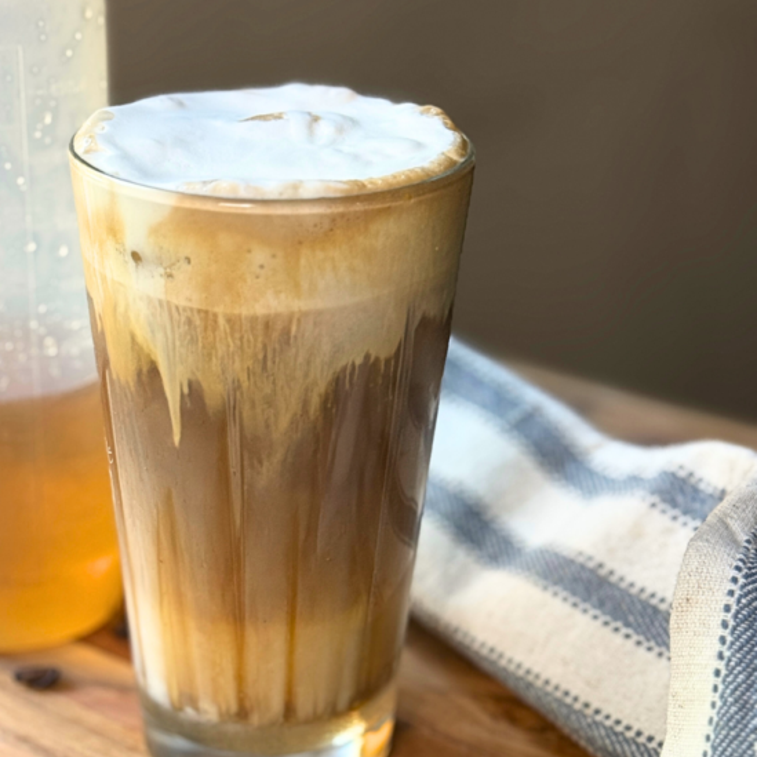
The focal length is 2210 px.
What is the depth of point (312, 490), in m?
0.49
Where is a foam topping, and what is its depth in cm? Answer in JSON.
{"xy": [270, 141], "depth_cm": 48.4}
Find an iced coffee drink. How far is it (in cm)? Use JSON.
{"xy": [270, 410], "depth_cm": 48.2}
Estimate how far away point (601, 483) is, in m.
0.60
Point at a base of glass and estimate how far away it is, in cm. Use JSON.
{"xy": [272, 753], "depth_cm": 53.3}
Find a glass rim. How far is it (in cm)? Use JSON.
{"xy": [280, 200], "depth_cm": 45.2}
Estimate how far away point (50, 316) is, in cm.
56.4
